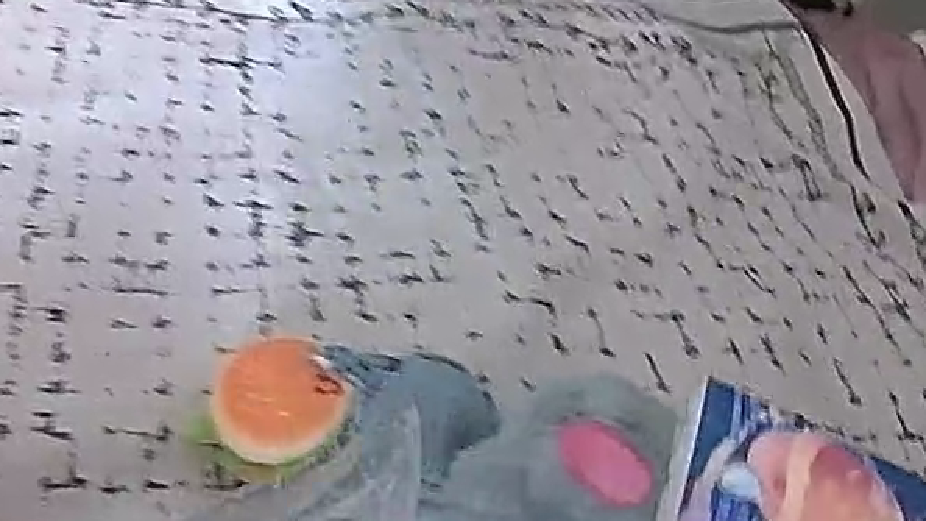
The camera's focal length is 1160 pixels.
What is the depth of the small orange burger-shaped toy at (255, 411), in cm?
40.1
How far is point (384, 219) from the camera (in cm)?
53.3
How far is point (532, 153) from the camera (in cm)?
58.4
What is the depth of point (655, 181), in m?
0.580
